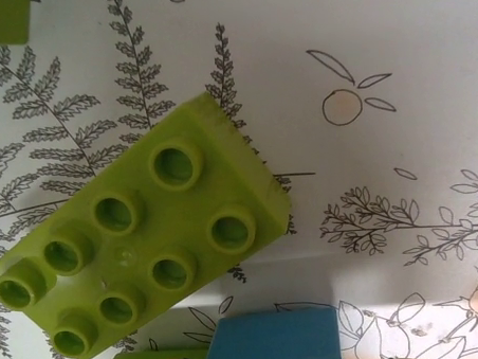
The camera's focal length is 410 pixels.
46 millimetres: is the lime green studded plastic brick seen at x=140, y=237 wider than that? (yes/no)
No
Let me know the length of the lime green studded plastic brick seen at x=140, y=237. No need to be exact.
Best guess, 65 millimetres.
depth from camera for the blue plastic brick seen at x=275, y=343
No need to be exact.
Maybe 98 millimetres.
